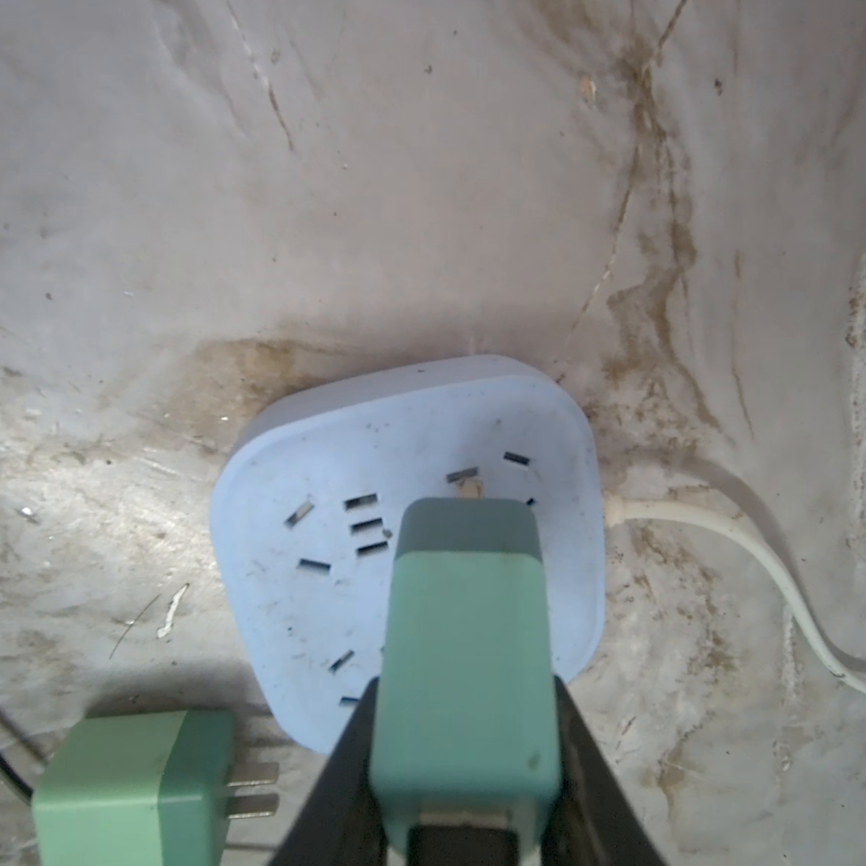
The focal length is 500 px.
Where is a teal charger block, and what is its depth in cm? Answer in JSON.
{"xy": [464, 757], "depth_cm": 6.2}
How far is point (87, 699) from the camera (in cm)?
15.1
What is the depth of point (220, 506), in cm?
11.2
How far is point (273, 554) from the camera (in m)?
0.116
